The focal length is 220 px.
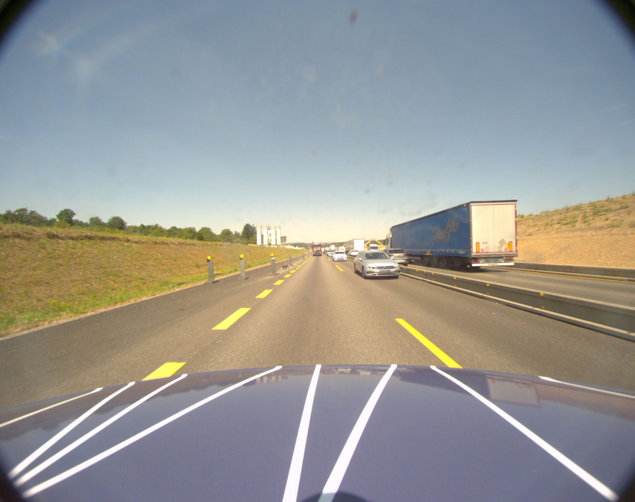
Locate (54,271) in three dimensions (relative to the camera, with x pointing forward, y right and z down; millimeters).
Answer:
(9628, -11391, 774)

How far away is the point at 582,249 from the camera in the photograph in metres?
30.8

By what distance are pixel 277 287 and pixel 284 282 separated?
1.35 metres

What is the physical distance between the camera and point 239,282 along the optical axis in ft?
41.6

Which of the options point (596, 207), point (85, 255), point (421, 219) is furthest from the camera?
point (596, 207)

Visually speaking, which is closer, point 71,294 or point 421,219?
point 71,294

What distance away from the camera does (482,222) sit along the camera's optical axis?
11592 millimetres

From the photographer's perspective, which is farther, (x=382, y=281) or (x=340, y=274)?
(x=340, y=274)

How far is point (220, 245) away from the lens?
98.6ft

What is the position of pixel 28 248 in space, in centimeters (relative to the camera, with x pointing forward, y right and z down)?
(995, -1295, -24)

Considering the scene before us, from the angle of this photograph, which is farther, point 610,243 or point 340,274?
point 610,243

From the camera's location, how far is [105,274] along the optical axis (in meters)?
11.3

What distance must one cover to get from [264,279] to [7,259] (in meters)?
10.2

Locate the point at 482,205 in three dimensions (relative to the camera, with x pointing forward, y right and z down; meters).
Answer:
(11.65, 8.58, -2.51)

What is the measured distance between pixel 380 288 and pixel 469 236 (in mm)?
7106

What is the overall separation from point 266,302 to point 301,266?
644 inches

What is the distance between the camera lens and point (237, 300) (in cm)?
791

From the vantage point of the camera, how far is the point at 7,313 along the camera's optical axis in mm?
6750

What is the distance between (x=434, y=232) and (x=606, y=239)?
1307 inches

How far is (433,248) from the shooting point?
53.8 feet

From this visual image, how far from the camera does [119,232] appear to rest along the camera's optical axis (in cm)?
1511

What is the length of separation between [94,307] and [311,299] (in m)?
7.50

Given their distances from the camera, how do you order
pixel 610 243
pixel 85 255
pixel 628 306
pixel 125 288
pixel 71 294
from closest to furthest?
pixel 628 306 → pixel 71 294 → pixel 125 288 → pixel 85 255 → pixel 610 243
